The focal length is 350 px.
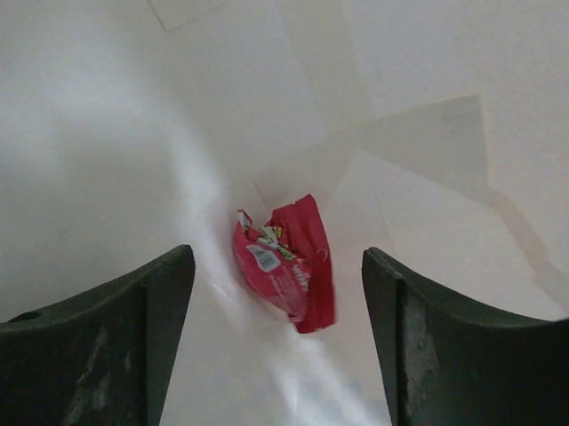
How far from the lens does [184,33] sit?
0.184 meters

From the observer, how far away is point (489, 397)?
59mm

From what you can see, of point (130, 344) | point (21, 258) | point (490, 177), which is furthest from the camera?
point (490, 177)

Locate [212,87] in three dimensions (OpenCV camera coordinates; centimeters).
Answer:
(-4.6, -7.1, 20.1)

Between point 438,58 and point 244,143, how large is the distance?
0.144m

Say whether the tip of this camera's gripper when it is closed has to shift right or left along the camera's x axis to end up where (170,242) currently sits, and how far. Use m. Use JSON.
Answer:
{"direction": "left", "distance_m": 0.058}

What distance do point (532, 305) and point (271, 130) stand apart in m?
0.310

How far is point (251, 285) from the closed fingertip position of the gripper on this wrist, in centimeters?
7.8

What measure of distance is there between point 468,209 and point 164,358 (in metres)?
0.311

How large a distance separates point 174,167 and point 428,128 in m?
0.191

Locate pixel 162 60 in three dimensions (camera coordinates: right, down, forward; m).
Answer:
(-0.064, -0.075, 0.172)

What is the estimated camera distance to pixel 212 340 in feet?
0.657

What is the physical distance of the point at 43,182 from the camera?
0.128 m

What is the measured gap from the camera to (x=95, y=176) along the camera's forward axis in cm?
14.5

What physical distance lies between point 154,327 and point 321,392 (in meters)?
0.254

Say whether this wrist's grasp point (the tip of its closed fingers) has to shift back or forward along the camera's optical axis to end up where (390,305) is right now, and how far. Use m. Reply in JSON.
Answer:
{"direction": "back", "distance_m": 0.043}

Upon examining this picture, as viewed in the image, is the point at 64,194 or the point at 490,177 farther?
the point at 490,177

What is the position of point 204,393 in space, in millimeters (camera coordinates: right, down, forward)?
(-49, 103, 195)

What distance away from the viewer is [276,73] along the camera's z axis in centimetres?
24.1

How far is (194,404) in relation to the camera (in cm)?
18.8

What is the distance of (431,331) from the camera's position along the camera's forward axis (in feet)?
0.251

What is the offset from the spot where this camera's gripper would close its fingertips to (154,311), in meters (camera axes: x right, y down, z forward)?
(-0.038, 0.014, -0.044)

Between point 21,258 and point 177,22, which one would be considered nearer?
point 21,258

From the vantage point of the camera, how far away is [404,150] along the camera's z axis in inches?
10.88

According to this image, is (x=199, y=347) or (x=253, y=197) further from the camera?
(x=253, y=197)

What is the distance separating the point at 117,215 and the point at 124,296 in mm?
75

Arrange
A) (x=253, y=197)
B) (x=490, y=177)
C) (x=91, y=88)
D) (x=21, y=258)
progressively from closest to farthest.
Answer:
(x=21, y=258), (x=91, y=88), (x=253, y=197), (x=490, y=177)
